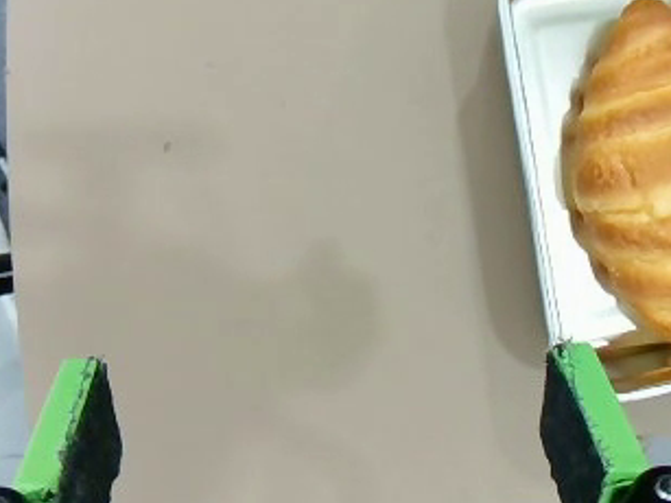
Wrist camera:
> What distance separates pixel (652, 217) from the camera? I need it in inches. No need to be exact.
12 in
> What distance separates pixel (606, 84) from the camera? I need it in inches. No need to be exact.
12 in
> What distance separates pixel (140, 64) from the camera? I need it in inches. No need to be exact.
13 in
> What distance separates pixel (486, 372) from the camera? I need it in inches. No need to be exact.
14 in
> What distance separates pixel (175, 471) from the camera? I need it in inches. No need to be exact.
14 in
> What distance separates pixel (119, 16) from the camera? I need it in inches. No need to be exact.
13 in
